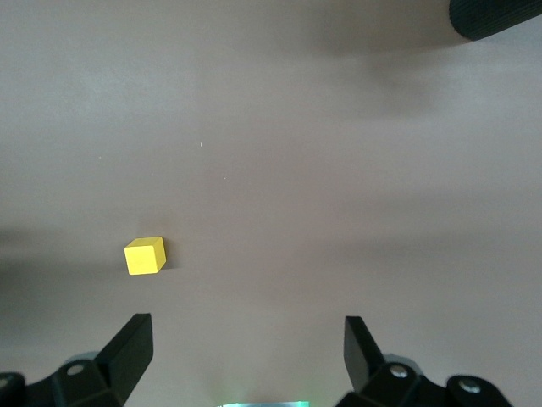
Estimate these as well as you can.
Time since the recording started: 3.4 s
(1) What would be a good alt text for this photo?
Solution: A small yellow cube on a plain grey surface, seen from above with two black gripper fingers at the bottom edge.
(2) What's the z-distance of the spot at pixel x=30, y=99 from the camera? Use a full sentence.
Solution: Measured from the camera, the spot at pixel x=30, y=99 is 531mm away.
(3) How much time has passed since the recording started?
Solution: 3.4 s
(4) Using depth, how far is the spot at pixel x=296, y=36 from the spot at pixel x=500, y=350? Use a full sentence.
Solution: Measured in 3D, the distance from the spot at pixel x=296, y=36 to the spot at pixel x=500, y=350 is 704mm.
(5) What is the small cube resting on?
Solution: The cube is resting on a plain greyish surface.
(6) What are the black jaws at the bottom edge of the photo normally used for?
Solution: They are used to grip and pick up objects.
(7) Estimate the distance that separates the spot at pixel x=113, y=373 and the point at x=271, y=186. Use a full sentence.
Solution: The point at x=271, y=186 lies at a distance from the spot at pixel x=113, y=373 of about 465mm.
